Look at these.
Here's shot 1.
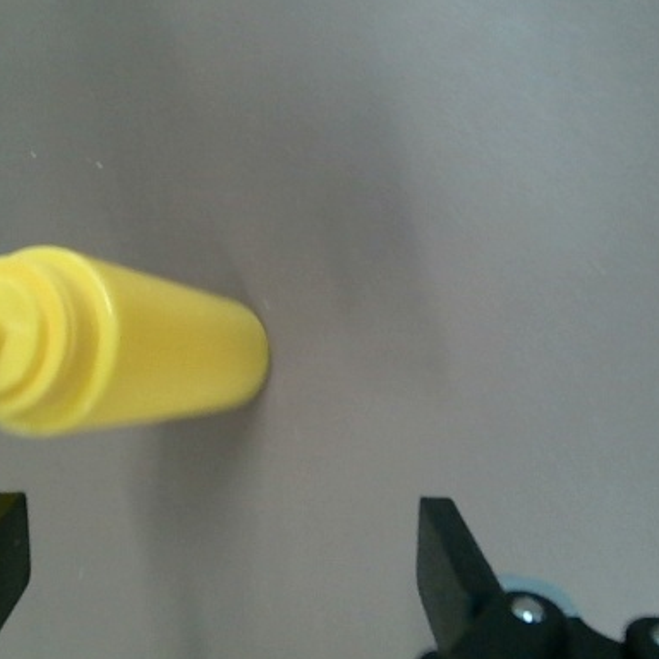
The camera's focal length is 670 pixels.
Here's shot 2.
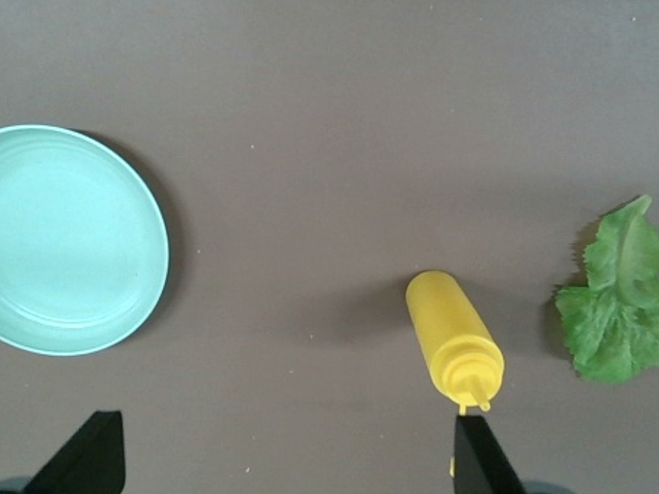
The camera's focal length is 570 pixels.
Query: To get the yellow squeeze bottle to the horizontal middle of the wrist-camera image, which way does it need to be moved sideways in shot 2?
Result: Left.
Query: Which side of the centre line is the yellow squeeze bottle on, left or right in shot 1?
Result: Left.
